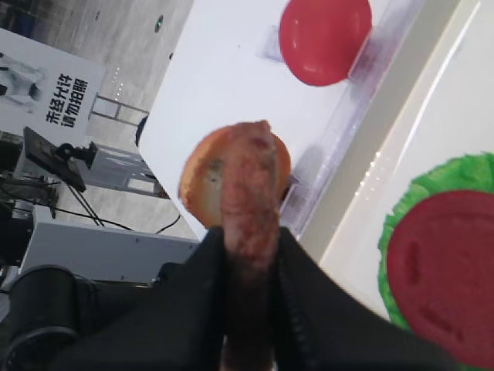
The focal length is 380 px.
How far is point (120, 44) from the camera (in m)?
3.92
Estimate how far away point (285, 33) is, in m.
0.27
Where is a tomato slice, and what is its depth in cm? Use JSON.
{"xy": [323, 32], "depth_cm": 26.7}
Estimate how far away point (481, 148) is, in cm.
22.0
